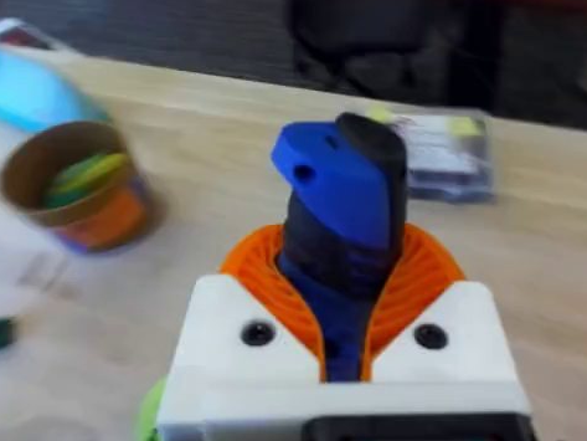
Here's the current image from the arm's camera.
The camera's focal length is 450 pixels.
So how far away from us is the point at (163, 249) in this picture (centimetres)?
Roughly 55.6 centimetres from the viewpoint.
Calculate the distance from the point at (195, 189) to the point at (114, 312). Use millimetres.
~184 millimetres
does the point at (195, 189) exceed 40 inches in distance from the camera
No
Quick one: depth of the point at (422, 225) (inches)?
The depth is 21.8 inches.
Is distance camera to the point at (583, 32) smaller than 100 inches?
Yes
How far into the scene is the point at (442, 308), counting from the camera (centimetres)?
I'd estimate 11.7 centimetres.
